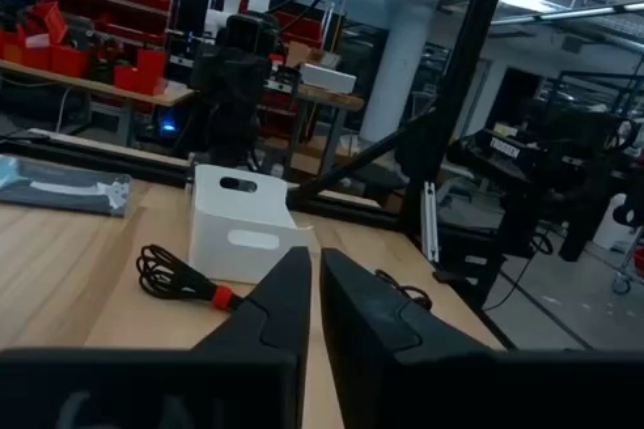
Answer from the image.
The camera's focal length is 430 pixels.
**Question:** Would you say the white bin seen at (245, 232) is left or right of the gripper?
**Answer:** Left.

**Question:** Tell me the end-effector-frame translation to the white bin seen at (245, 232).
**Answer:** Left: 5.5 centimetres, then down: 15.5 centimetres, then forward: 36.2 centimetres.

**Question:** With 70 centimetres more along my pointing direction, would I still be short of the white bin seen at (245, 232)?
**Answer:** No.

